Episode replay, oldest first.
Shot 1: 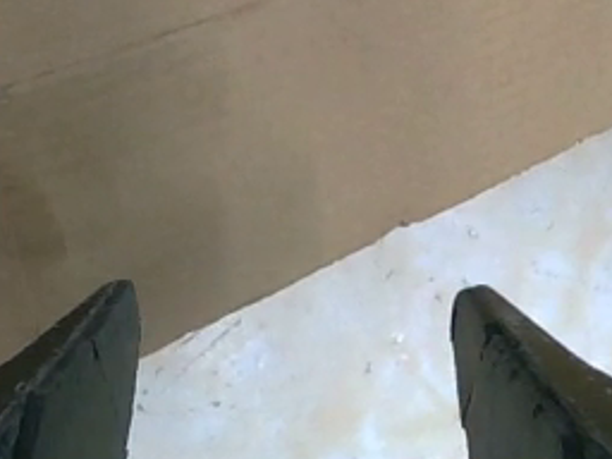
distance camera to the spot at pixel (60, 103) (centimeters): 15
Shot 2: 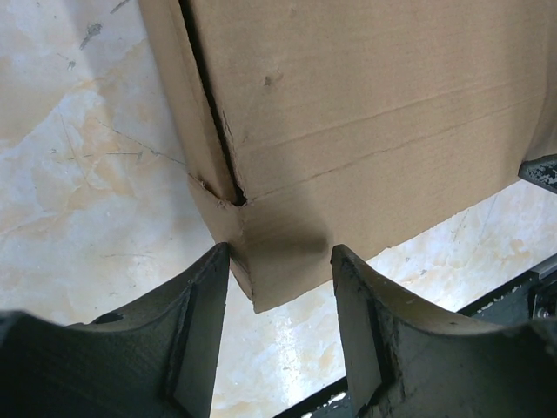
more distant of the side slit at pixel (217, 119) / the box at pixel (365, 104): box
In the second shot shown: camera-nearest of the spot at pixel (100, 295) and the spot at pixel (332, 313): spot at pixel (100, 295)
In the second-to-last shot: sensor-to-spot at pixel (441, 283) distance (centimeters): 28
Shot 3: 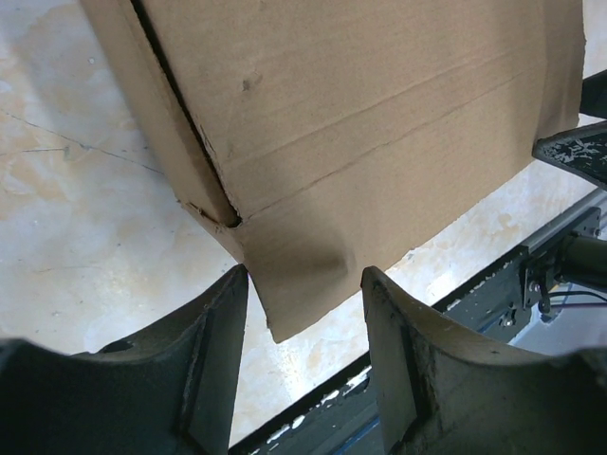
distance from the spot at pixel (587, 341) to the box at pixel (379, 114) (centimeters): 74
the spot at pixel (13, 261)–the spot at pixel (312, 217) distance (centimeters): 13
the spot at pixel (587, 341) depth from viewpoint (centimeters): 66
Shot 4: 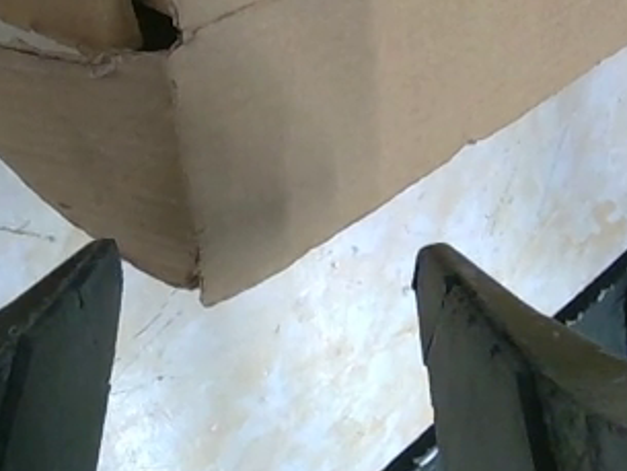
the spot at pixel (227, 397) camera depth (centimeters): 27
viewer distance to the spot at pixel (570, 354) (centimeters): 10
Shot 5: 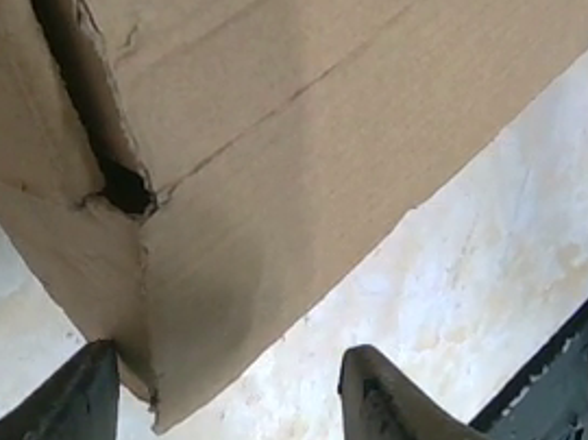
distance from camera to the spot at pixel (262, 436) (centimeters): 27
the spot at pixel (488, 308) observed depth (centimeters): 37
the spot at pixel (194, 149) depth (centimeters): 12
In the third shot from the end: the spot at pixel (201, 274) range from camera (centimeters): 21
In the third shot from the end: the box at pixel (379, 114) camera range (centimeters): 15
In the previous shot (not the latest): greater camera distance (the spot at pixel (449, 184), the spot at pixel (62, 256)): spot at pixel (449, 184)
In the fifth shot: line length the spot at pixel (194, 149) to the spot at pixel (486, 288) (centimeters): 27
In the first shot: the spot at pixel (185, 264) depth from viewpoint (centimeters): 17
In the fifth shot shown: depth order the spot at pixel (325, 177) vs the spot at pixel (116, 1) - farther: spot at pixel (325, 177)
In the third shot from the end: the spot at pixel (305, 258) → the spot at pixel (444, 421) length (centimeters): 8
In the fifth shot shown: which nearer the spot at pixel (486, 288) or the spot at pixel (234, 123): spot at pixel (234, 123)
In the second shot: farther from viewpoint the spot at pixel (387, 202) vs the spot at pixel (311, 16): spot at pixel (387, 202)
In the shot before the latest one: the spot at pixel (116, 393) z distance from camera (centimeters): 24
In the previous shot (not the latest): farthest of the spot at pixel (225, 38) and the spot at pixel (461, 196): spot at pixel (461, 196)
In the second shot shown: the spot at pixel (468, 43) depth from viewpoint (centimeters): 17
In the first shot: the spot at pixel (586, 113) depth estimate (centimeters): 22
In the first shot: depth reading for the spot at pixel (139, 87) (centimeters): 16
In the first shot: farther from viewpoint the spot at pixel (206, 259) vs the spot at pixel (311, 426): spot at pixel (311, 426)
